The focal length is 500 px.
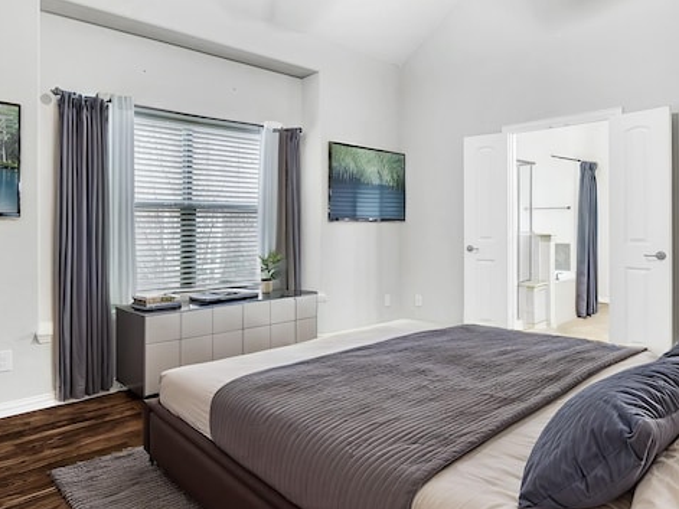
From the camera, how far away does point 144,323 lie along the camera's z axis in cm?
326

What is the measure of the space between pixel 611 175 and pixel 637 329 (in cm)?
118

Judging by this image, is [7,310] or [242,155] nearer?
[7,310]

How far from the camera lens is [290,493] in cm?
151

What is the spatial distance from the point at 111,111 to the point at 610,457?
3559mm

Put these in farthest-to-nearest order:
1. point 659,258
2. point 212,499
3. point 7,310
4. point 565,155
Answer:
point 565,155, point 659,258, point 7,310, point 212,499

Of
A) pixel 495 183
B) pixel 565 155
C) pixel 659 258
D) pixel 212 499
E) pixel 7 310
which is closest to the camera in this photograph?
pixel 212 499

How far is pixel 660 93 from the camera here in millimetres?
3928

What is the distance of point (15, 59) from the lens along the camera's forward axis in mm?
2936

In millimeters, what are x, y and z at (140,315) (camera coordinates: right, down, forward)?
(-1349, 409, 3288)

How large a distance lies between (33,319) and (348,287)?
2.91m

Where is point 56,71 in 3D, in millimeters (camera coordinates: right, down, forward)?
(-1972, -1278, 3307)

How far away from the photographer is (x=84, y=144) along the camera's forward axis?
3297 millimetres

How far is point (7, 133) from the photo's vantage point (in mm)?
2907

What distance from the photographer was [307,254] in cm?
483

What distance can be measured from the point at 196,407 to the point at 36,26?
2.68 metres

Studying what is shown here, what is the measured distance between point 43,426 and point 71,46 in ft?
8.37

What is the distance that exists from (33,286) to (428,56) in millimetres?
4300

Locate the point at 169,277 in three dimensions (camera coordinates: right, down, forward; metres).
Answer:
(-1.39, 0.19, 3.99)

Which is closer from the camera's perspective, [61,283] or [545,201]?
[61,283]

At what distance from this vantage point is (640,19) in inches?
158

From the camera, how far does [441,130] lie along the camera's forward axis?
527 cm

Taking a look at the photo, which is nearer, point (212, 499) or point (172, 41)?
point (212, 499)
